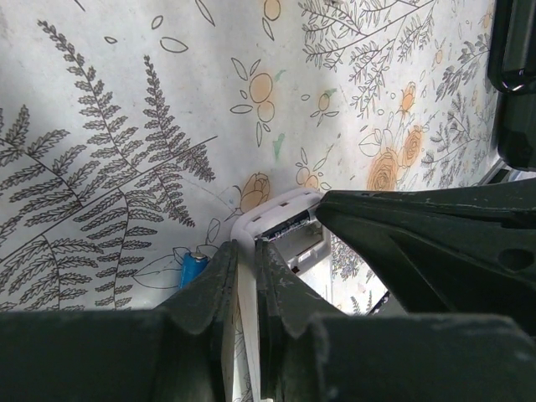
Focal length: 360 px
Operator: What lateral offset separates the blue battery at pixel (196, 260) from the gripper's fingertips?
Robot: Left: 2.1 centimeters
